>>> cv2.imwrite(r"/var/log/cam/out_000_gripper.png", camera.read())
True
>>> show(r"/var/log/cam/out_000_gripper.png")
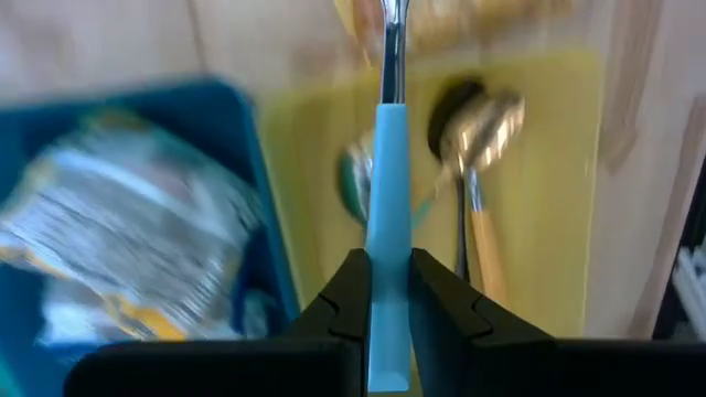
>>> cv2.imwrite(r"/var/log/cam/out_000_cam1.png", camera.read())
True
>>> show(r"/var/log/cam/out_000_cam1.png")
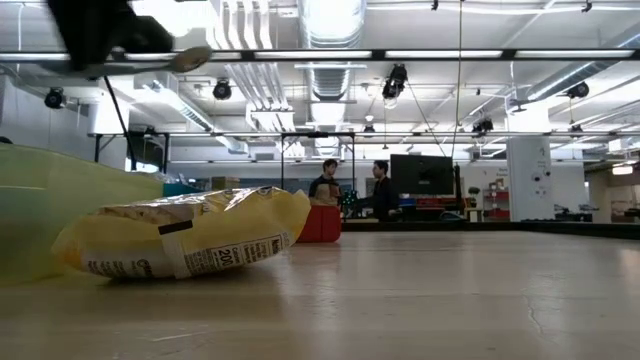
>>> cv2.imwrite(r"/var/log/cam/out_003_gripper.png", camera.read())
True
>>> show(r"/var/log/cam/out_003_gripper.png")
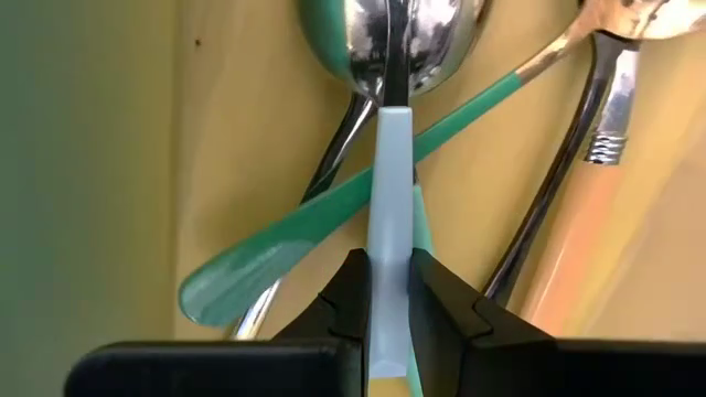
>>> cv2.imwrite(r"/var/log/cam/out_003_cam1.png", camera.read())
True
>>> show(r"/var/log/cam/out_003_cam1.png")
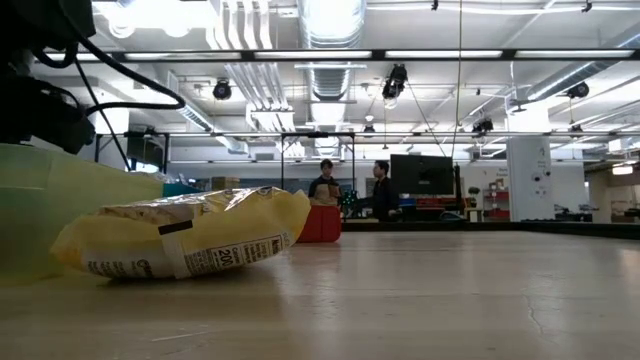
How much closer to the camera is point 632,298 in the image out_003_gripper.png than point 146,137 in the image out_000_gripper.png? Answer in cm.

6.9 centimetres

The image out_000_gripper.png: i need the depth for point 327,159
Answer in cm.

26.0 centimetres

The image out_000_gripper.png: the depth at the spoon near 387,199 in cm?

9.9 centimetres

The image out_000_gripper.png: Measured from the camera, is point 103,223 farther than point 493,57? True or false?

false

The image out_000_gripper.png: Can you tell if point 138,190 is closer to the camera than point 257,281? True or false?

true

